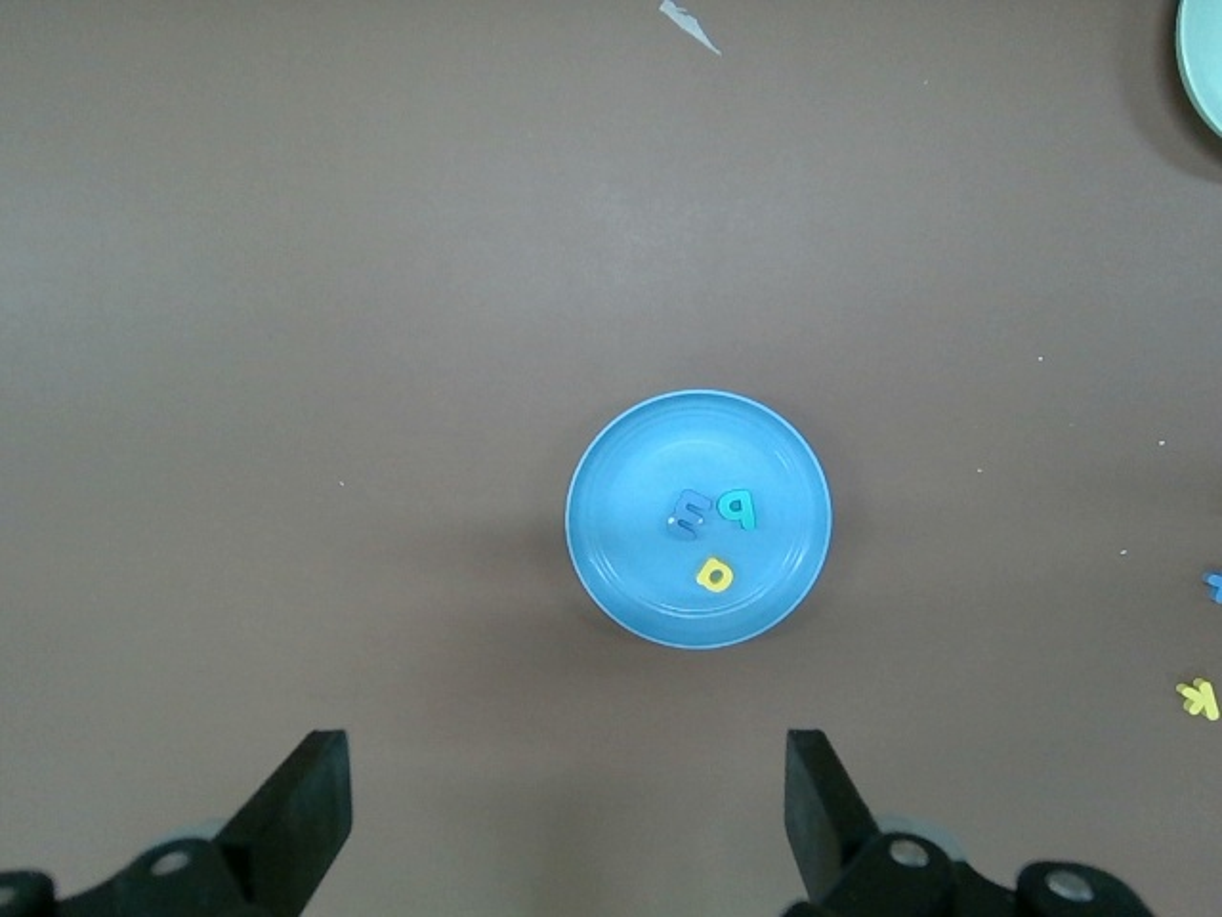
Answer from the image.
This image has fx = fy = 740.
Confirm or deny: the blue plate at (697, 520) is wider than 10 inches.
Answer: No.
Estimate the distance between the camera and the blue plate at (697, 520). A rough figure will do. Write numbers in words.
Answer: Twenty-two inches.
